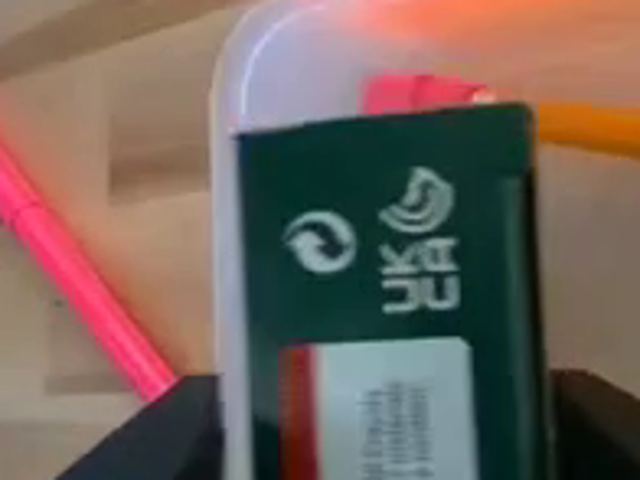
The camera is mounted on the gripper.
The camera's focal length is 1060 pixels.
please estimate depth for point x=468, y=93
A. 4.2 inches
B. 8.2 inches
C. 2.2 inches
B
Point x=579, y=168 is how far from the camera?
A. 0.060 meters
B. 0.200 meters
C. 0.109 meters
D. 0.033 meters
B
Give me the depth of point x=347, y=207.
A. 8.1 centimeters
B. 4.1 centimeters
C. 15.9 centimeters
A
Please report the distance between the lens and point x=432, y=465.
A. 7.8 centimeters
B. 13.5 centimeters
A
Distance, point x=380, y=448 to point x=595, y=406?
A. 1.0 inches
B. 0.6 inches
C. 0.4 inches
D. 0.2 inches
A
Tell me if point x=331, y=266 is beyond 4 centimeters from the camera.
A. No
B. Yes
B
